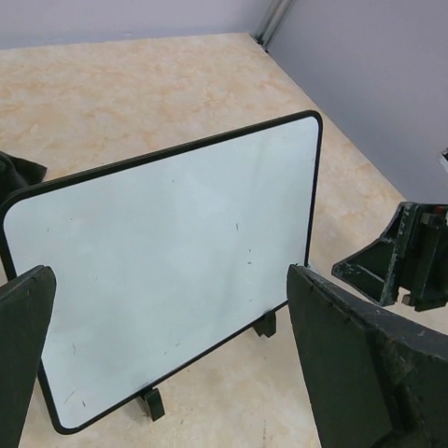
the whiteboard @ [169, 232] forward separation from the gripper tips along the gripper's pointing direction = 112mm
